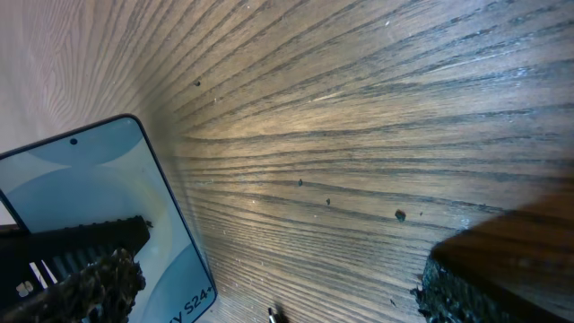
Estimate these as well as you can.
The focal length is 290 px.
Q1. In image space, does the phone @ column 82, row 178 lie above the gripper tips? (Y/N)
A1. Y

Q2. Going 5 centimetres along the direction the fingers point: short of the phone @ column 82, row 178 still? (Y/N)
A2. Y

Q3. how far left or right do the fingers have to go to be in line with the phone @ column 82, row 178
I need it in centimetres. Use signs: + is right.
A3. -11.2

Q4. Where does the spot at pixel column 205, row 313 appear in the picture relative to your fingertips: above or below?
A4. below

